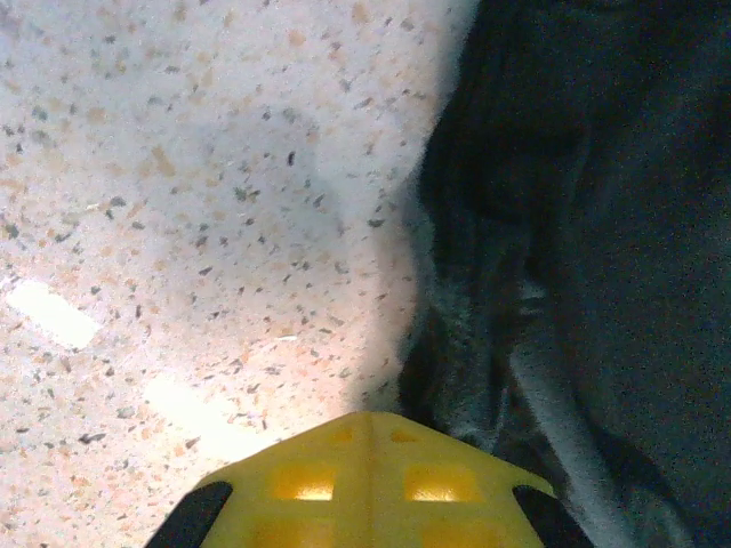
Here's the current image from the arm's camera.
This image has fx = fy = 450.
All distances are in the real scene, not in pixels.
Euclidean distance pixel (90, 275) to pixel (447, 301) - 3.7 inches.
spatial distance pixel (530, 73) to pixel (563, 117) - 0.6 inches.
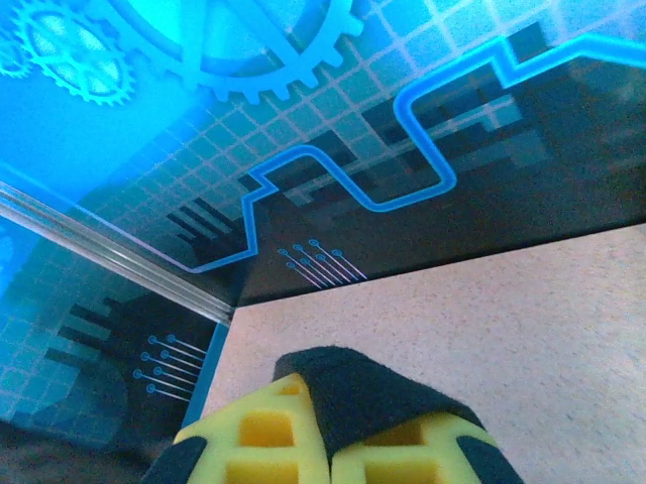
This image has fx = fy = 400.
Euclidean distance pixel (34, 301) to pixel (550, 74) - 33.2 inches.
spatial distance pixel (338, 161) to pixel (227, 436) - 17.3 inches.
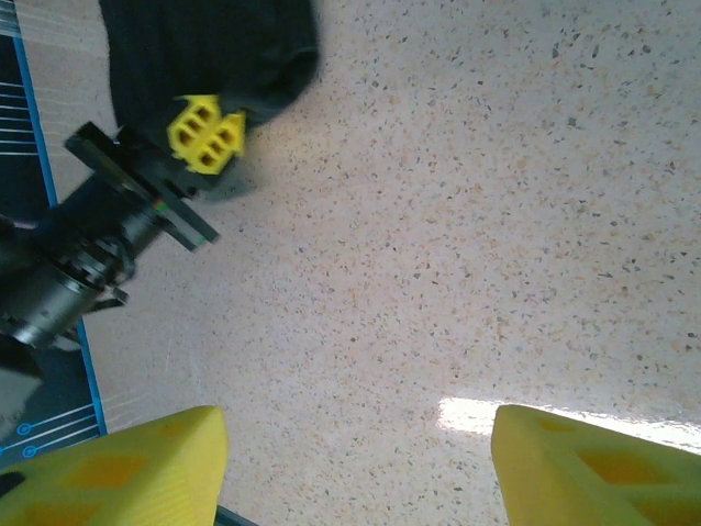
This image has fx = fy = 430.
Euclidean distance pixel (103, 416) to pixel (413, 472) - 23.5 inches.
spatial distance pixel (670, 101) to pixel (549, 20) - 2.4 inches.
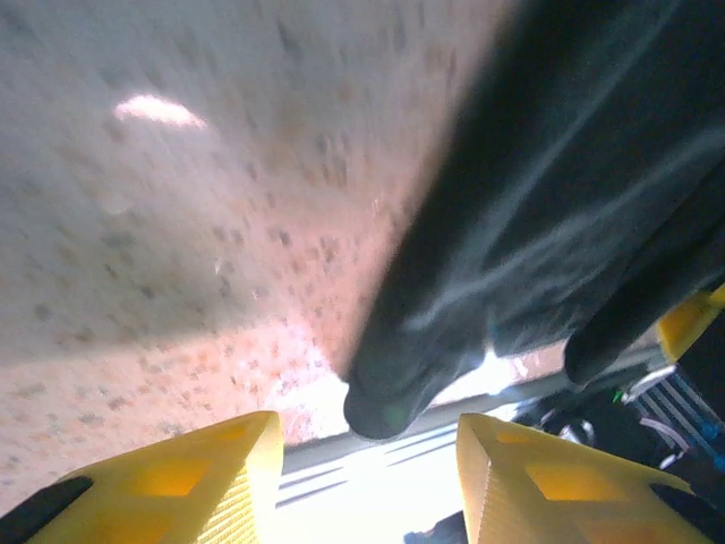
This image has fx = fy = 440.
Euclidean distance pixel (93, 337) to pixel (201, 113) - 2.0 inches.
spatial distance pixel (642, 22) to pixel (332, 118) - 2.3 inches.
